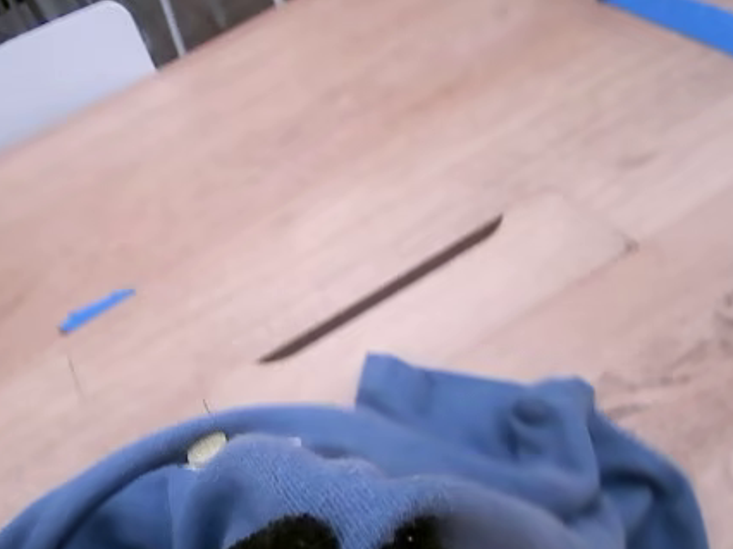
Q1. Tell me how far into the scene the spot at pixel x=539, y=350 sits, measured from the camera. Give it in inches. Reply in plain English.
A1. From the viewpoint of this photo, the spot at pixel x=539, y=350 is 15.5 inches away.

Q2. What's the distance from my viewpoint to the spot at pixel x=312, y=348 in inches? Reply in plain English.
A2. The spot at pixel x=312, y=348 is at a depth of 16.7 inches.

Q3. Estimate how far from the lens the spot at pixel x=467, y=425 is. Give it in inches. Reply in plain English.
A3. The distance between the lens and the spot at pixel x=467, y=425 is 13.0 inches.

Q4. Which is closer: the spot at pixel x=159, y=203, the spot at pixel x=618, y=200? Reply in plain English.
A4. In this photo, of the spot at pixel x=159, y=203 and the spot at pixel x=618, y=200, the one closer to the camera is the spot at pixel x=618, y=200.

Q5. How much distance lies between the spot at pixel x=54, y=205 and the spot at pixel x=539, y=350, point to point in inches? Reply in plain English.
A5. The estimated distance from the spot at pixel x=539, y=350 to the spot at pixel x=54, y=205 is 21.0 inches.

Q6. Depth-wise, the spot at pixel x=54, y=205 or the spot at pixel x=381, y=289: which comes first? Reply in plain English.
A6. Between the spot at pixel x=54, y=205 and the spot at pixel x=381, y=289, the lens is nearest to the spot at pixel x=381, y=289.

